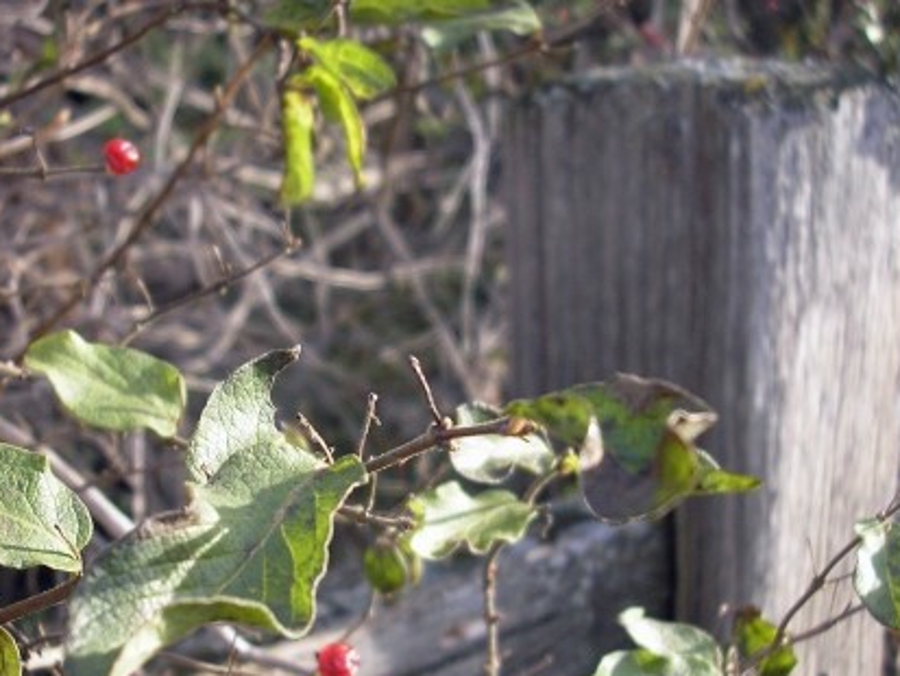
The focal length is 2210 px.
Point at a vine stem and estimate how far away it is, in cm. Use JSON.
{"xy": [164, 188], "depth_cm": 51.6}
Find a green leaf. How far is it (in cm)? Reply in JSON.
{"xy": [214, 544], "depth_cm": 34.2}
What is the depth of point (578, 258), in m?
0.49
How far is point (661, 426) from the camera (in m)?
0.40
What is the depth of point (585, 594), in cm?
50.0
